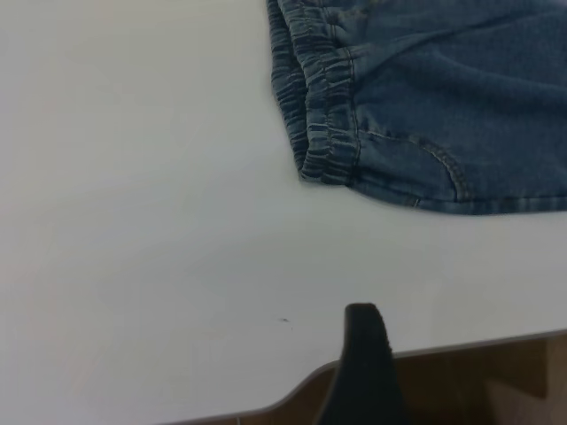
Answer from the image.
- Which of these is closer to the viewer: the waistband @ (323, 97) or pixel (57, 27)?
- The waistband @ (323, 97).
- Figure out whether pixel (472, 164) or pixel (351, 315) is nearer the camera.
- Pixel (351, 315).
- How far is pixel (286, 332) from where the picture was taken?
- Around 14.8 inches.
